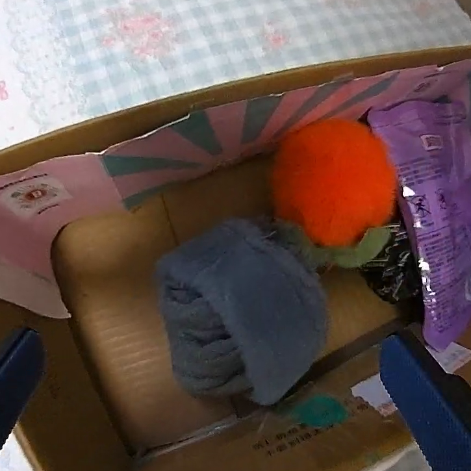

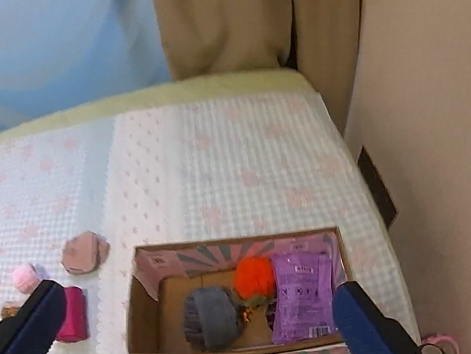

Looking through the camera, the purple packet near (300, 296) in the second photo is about 417 millimetres away.
